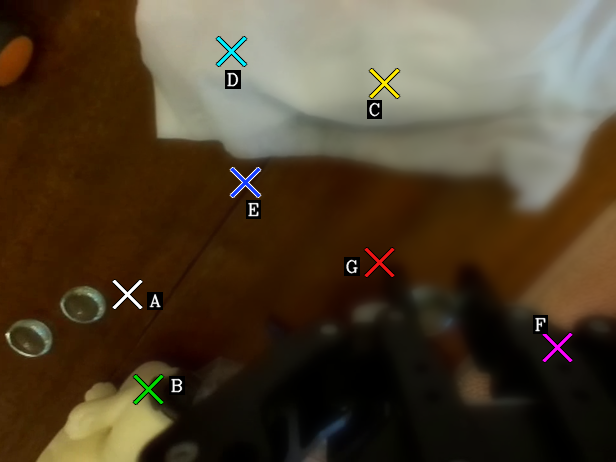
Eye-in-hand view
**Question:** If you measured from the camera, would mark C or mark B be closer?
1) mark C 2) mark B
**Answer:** 1)

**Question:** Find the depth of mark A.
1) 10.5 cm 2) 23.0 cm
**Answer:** 2)

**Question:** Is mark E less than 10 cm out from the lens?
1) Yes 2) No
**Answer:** 2)

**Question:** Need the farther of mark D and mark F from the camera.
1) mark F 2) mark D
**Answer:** 2)

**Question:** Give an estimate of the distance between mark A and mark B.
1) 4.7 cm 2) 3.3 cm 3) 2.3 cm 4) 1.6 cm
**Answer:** 1)

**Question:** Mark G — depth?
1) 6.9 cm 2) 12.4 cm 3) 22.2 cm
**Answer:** 3)

